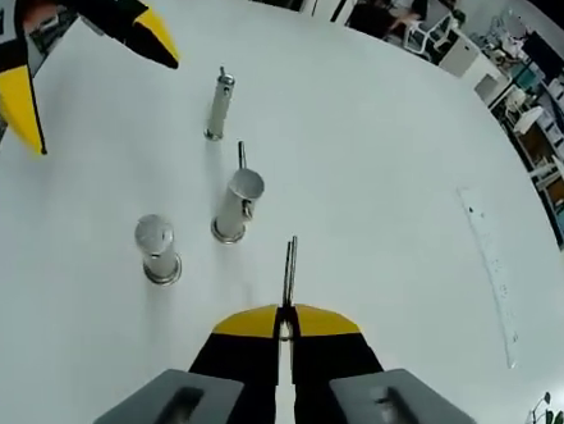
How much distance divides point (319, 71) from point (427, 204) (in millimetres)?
239

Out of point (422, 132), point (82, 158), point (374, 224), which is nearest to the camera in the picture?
point (82, 158)

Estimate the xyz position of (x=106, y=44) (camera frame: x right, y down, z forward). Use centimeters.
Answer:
(-22.4, -20.9, 24.3)

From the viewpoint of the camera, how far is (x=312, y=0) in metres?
1.562

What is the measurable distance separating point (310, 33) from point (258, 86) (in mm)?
230

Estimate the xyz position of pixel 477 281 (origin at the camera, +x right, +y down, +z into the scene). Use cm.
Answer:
(25.6, 9.7, 28.0)

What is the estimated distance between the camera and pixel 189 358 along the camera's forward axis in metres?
0.151

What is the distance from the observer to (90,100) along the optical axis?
0.666 ft

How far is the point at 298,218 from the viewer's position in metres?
0.228

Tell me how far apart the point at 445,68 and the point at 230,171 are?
3.515 m

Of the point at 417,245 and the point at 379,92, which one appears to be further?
the point at 379,92

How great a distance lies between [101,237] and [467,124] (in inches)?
27.63

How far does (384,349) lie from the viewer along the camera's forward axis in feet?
0.654

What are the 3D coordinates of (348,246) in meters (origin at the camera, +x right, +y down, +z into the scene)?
(0.059, 0.031, 0.234)

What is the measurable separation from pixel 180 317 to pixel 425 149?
0.383 metres

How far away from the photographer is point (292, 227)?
0.728 feet

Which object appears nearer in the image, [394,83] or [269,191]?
[269,191]

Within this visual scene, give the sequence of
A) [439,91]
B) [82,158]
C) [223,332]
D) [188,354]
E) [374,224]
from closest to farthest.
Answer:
1. [223,332]
2. [188,354]
3. [82,158]
4. [374,224]
5. [439,91]

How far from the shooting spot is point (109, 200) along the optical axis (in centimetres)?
17.5

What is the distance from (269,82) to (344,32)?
33.7 cm

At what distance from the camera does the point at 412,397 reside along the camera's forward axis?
49 millimetres

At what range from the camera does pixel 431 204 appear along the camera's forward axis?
1.006 feet

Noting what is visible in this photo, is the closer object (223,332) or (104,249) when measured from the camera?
(223,332)
